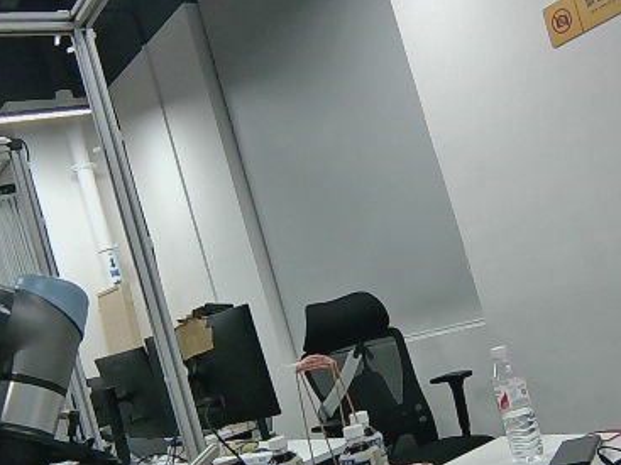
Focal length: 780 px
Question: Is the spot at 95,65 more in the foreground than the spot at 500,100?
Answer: Yes.

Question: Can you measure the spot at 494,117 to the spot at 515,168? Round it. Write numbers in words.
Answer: Twenty-three centimetres.

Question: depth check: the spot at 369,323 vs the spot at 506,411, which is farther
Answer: The spot at 369,323.

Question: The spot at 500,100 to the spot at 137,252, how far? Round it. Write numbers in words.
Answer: Two hundred eight centimetres.

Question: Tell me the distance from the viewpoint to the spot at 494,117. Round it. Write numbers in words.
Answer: Three hundred fifteen centimetres.

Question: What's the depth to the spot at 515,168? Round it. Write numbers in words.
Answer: Three hundred eleven centimetres.

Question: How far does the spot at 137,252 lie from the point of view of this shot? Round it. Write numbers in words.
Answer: One hundred forty-two centimetres.

